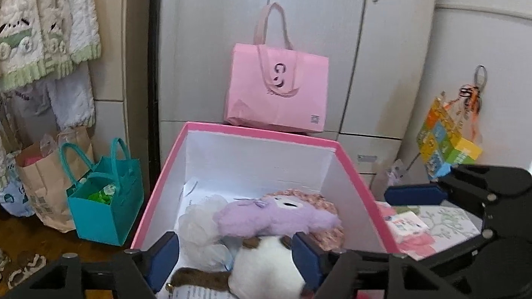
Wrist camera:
What's the overall length of the purple plush? -> It measures roughly 4.5 in.
Could you figure out which of the purple plush and the pink tote bag is farther away? -> I'd go with the pink tote bag.
